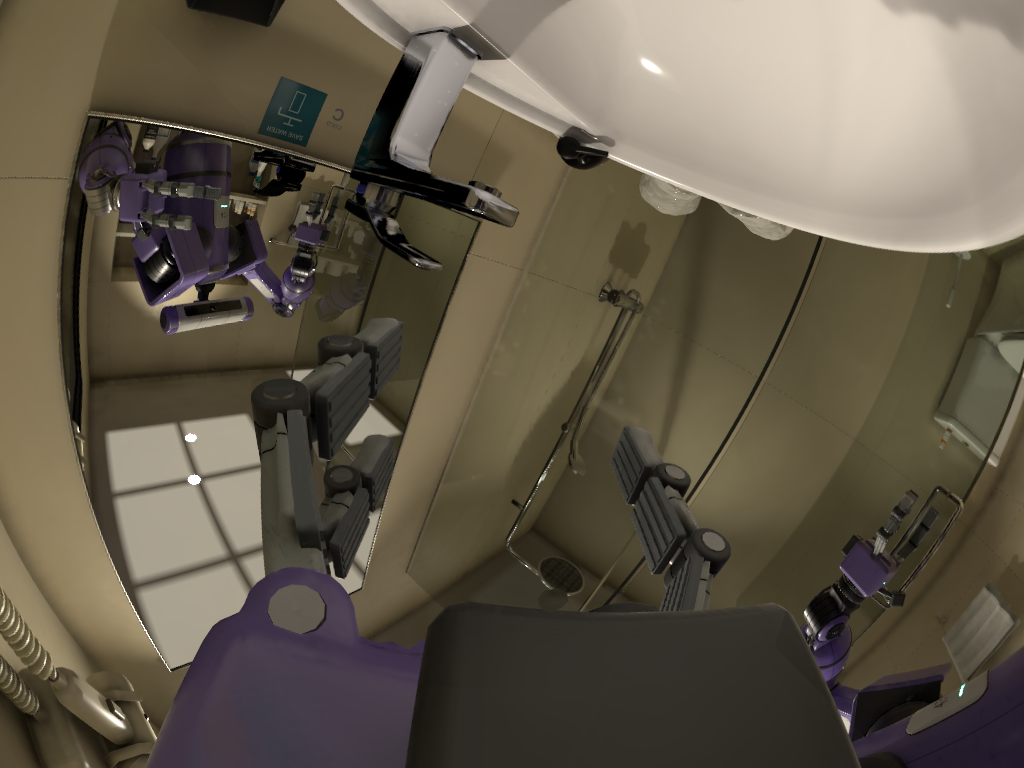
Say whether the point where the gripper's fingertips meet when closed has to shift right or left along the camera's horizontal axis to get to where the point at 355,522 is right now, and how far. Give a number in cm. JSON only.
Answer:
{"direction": "left", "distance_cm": 5.3}

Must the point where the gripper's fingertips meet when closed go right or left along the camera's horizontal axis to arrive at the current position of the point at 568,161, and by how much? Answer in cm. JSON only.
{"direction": "right", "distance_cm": 7.3}

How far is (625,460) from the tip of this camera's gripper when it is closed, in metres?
0.05

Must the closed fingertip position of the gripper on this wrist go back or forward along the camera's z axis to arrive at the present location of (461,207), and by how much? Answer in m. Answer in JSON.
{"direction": "forward", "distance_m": 0.064}

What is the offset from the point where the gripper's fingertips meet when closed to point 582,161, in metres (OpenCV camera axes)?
(0.089, -0.300, 0.272)

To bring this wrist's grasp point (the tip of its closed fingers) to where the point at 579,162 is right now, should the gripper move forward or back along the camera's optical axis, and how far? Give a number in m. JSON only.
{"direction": "forward", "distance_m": 0.275}

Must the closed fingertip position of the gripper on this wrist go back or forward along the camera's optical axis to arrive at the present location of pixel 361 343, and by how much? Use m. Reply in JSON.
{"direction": "back", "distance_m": 0.037}

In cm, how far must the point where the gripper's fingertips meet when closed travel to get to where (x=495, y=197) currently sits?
15.1

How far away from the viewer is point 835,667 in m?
0.38

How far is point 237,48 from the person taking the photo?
190 millimetres

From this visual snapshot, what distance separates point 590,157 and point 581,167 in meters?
0.02

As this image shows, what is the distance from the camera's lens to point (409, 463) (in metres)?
0.77

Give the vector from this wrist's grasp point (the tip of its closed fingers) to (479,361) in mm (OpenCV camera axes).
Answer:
(-65, -69, 632)

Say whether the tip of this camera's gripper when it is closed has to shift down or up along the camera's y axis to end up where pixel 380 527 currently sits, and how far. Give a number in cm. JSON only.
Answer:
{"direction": "down", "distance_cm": 29.8}

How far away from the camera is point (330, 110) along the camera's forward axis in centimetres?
30.4

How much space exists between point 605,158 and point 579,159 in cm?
5.2

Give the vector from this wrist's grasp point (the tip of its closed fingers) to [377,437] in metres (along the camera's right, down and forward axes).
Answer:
(-0.058, 0.000, 0.010)

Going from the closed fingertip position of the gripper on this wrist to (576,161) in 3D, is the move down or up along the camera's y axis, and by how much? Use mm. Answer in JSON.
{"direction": "up", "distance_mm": 301}

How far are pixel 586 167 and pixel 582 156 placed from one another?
0.130 feet

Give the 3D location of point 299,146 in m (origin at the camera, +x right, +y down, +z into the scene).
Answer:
(-0.217, -0.242, 0.304)
